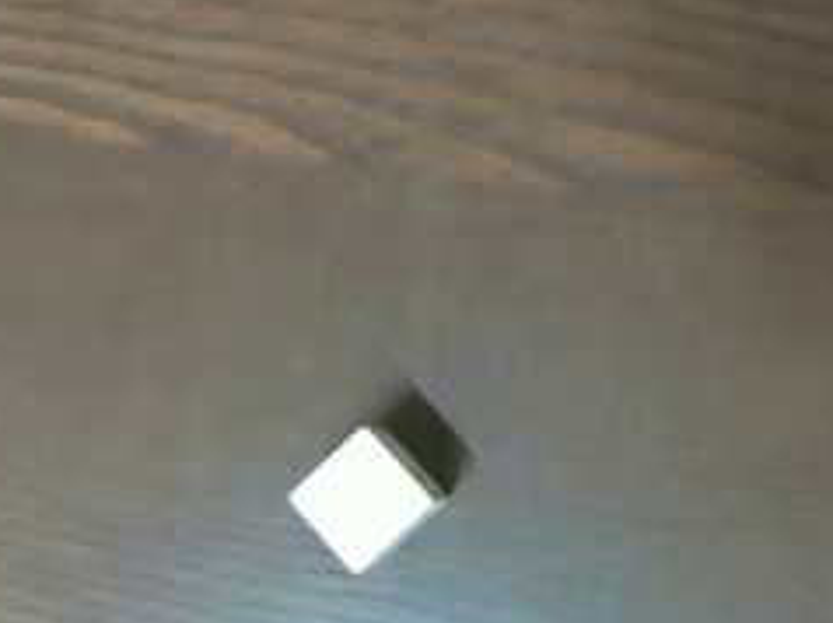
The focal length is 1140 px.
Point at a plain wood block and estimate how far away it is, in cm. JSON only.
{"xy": [365, 495], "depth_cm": 31.9}
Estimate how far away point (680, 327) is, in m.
0.343
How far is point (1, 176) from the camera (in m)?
0.368
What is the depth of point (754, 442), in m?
0.339
